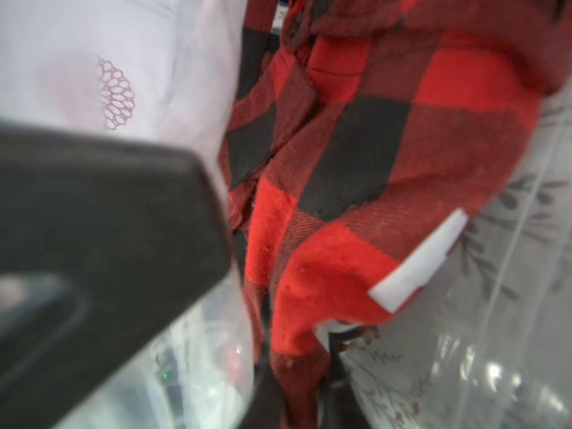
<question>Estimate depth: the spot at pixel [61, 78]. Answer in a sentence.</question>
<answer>It's 22.9 inches away.</answer>
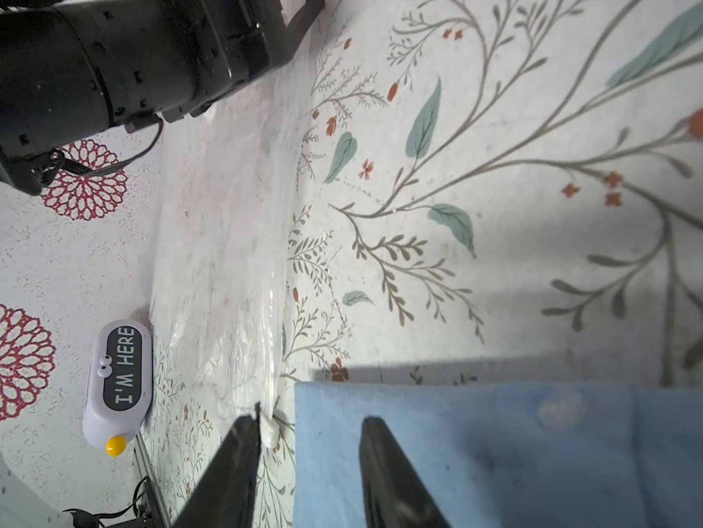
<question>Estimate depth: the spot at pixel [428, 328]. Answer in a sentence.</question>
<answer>It's 5.8 inches away.</answer>
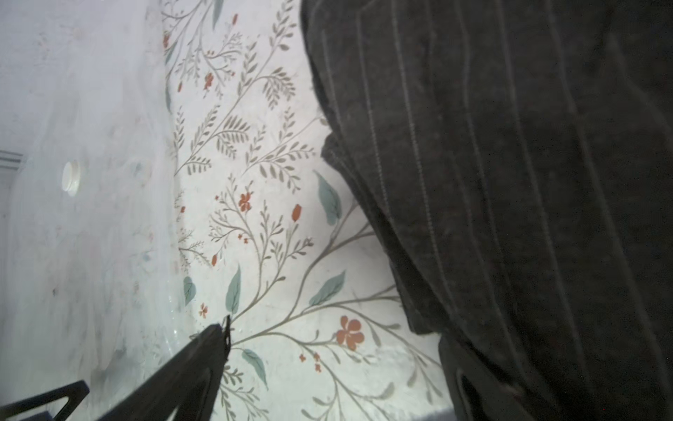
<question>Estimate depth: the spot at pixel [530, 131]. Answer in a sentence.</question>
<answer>It's 2.7 inches away.</answer>
